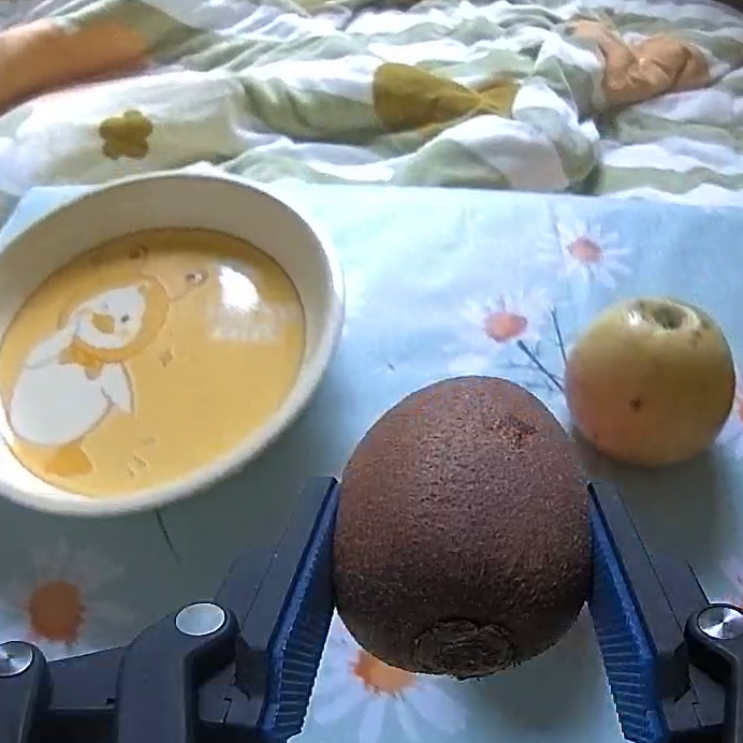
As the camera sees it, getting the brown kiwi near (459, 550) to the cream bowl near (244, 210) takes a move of 11.4 cm left, 9.4 cm up and 23.4 cm forward.
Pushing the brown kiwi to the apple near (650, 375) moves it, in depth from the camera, farther
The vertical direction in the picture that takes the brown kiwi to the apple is up.
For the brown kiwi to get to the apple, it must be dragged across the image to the right.
